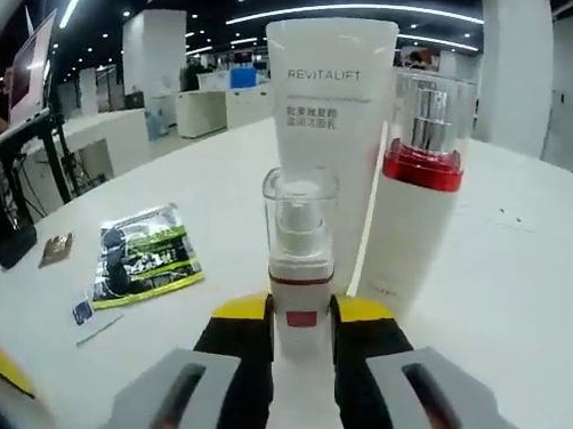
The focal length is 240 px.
camera depth of the red-collared bottle @ x=424, y=192 (centimeters): 8.8
the small pump bottle @ x=299, y=266 distance from viewpoint (centimeters): 9.2
depth at the tall white tube @ x=330, y=118 (centimeters): 9.6
the spot at x=458, y=86 camera depth (centimeters): 6.9
sensor-to-spot at x=139, y=42 distance (centimeters): 283.3
